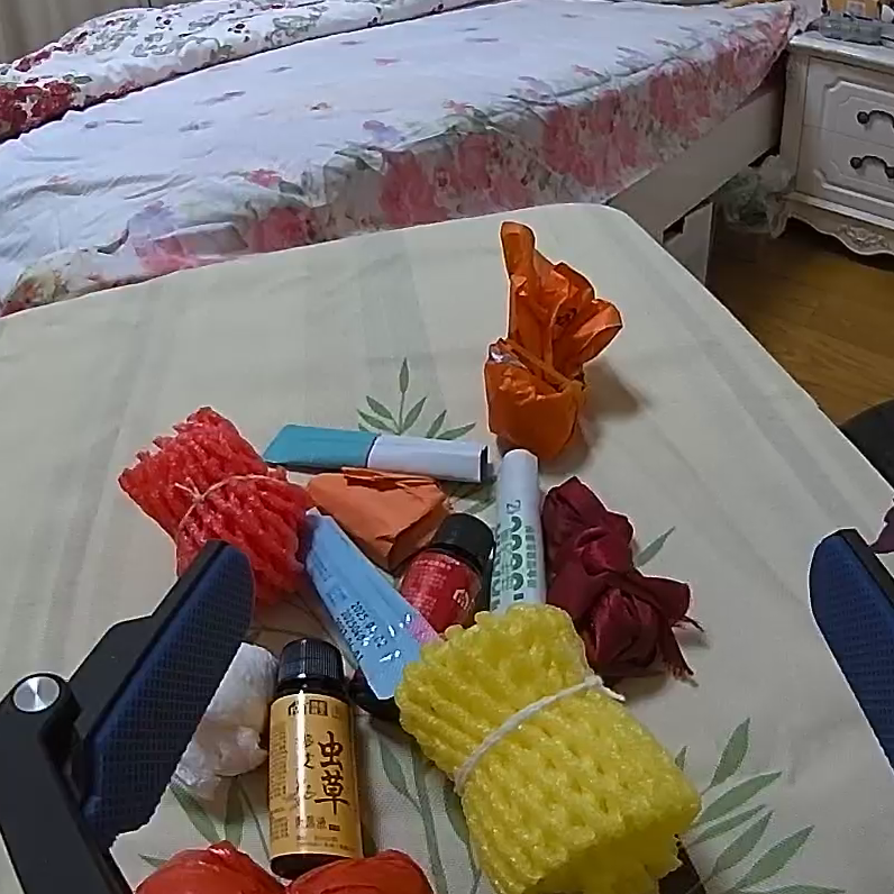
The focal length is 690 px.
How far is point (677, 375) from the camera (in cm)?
30.4
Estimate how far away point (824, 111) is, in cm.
149.2
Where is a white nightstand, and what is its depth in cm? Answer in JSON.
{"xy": [885, 135], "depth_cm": 143.1}
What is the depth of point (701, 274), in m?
1.472
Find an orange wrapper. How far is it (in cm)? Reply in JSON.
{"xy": [560, 327], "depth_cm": 27.4}
